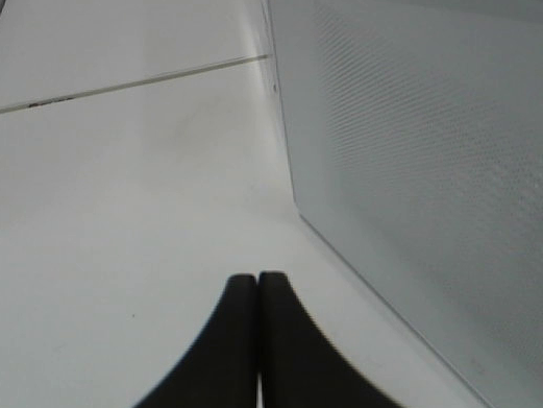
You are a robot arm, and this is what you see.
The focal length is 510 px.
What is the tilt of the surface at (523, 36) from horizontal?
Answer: 89 deg
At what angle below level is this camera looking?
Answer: 49 deg
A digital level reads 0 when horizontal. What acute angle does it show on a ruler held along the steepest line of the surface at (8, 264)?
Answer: 0 deg
